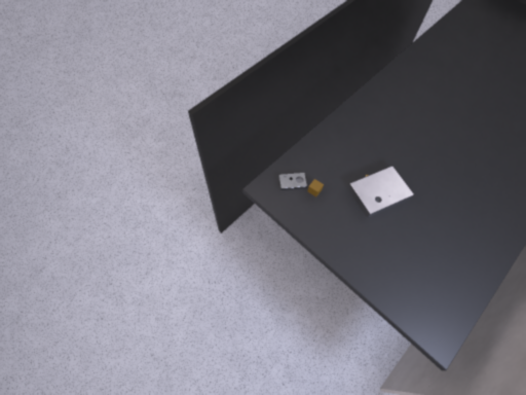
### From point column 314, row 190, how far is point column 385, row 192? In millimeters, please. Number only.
223

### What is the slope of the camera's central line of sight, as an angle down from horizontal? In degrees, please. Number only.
62

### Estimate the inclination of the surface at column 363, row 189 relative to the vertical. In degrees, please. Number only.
89

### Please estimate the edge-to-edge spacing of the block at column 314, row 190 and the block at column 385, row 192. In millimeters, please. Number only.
86

